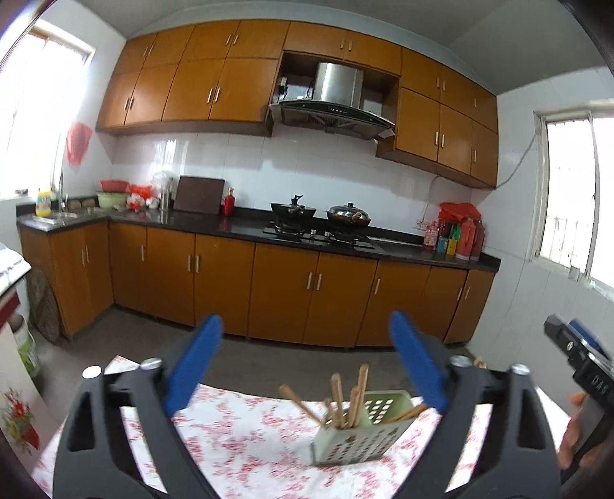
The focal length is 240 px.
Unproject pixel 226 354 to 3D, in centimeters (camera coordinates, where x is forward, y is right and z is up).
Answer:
(135.7, -51.3, -67.8)

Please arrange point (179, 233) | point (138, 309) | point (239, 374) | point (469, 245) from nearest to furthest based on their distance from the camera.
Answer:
point (239, 374)
point (179, 233)
point (138, 309)
point (469, 245)

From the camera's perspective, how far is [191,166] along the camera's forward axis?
176.4 centimetres

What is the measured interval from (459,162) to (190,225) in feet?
6.72

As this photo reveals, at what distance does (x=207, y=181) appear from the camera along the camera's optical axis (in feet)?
5.75

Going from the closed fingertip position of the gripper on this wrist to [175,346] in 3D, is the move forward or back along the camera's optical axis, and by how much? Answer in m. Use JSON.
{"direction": "back", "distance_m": 0.048}

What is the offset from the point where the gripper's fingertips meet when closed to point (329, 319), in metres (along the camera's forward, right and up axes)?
(1.383, 0.156, -0.428)

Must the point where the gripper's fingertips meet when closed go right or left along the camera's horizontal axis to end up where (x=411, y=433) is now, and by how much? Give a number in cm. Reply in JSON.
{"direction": "right", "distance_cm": 21.7}

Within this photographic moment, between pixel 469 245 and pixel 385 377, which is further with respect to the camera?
pixel 469 245

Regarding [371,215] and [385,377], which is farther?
[371,215]

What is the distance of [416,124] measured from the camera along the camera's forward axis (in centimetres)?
144.2

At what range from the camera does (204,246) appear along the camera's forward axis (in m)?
1.34

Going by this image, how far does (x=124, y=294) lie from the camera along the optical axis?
1.39 m

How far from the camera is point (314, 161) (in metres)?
1.82

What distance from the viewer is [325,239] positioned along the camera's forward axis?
1513mm

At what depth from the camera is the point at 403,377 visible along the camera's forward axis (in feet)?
4.42

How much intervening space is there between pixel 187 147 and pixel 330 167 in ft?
4.11

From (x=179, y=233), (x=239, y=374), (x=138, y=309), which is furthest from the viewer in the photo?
(x=138, y=309)

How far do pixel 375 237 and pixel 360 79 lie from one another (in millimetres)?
1320

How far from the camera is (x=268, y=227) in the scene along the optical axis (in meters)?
1.65

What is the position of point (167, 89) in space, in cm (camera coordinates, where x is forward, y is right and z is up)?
(125.6, -104.9, 121.4)

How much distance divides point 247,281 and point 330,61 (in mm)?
1688

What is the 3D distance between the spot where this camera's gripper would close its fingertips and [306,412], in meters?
0.18

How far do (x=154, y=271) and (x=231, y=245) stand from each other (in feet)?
1.99

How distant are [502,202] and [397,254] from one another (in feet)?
3.94

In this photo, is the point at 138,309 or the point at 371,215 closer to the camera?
the point at 138,309

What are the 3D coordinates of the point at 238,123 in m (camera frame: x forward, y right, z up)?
(1.408, -0.460, 0.863)
